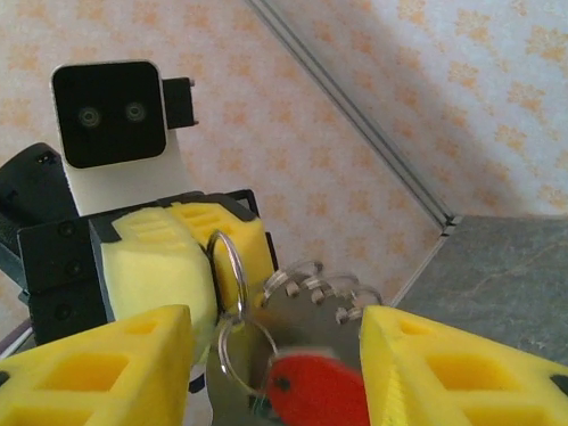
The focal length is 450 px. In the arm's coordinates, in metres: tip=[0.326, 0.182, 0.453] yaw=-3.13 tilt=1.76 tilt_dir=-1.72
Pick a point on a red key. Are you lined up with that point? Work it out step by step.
Red key: at (315, 394)
Spot straight below the gripper: (334, 385)
Error right in the image ≈ -0.006 m
Error up in the image ≈ 0.002 m
Image right, in the arm's axes = (cos(yaw), sin(yaw)) = (cos(-3.13), sin(-3.13)) = (-1.000, -0.012)
Image up, in the arm's axes = (-sin(yaw), cos(yaw)) = (0.012, -1.000)
Move = error right × image right + error up × image up = -0.006 × (-1.000, -0.012) + 0.002 × (0.012, -1.000) = (0.006, -0.002) m
Goal = tip + move = (0.326, 0.182) + (0.006, -0.002) = (0.332, 0.180) m
Length of the move = √(0.006² + (-0.002)²) = 0.006 m
Lined up (within 0.02 m)? 0.006 < 0.02, so yes
